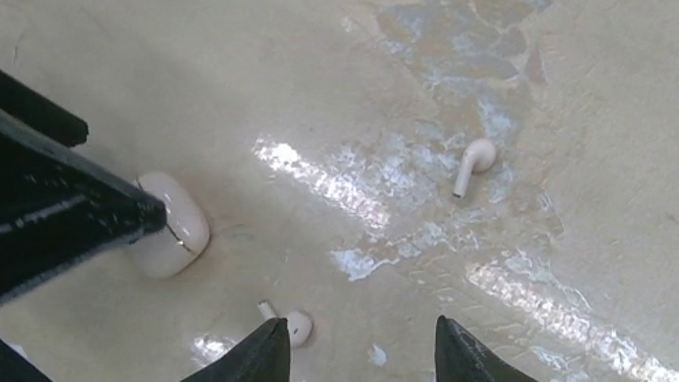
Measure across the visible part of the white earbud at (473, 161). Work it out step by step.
Actual size ≈ 2.5 cm
Opposite edges: (455, 182), (492, 142)
Size in pixels = √((492 − 455)² + (182 − 142)²) = 54 px
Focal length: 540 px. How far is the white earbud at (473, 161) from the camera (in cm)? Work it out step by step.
Distance = focal length × actual size ÷ size in pixels = 540 × 2.5 ÷ 54 = 25.0 cm
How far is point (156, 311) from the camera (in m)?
0.289
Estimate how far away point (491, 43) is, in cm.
28.2
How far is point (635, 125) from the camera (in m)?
0.262
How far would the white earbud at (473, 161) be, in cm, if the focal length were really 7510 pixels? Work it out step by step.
Distance = focal length × actual size ÷ size in pixels = 7510 × 2.5 ÷ 54 = 347.7 cm
